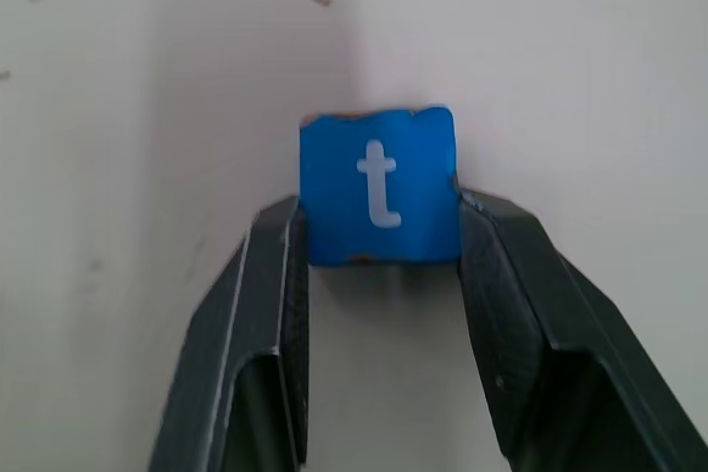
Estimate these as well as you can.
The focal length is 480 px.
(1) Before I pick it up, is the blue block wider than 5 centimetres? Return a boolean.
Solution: false
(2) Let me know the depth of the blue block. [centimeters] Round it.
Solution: 10 centimetres
